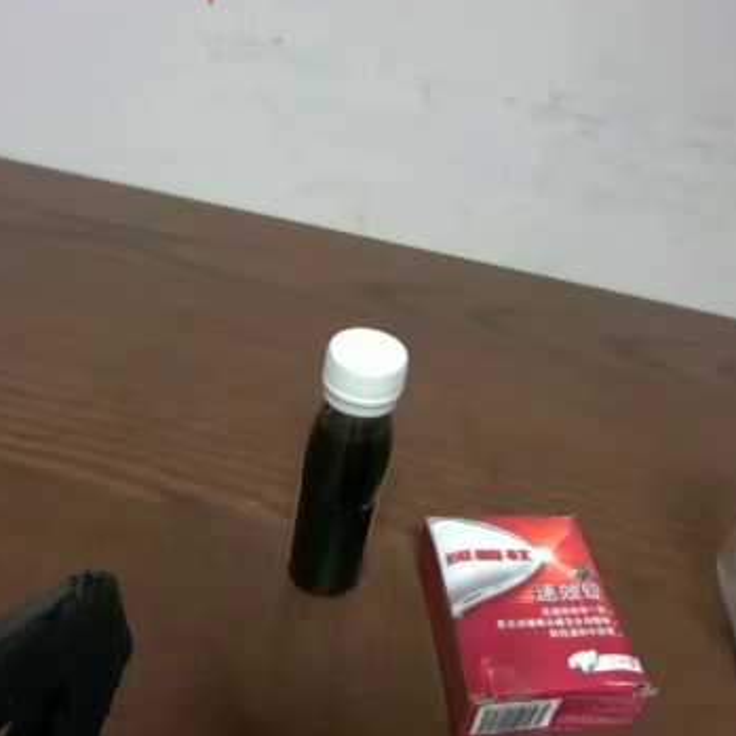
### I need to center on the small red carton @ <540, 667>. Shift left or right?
Hmm, right.

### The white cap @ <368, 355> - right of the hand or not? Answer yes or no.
no

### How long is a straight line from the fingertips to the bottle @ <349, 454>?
It measures 15.8 centimetres.

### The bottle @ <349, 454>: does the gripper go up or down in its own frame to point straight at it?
Move down.

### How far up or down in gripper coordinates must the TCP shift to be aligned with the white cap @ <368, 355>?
Shift 3.1 centimetres down.

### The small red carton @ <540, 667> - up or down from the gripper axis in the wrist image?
Down, in its own frame.

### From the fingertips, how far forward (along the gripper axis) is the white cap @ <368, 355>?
Something like 14.4 centimetres.

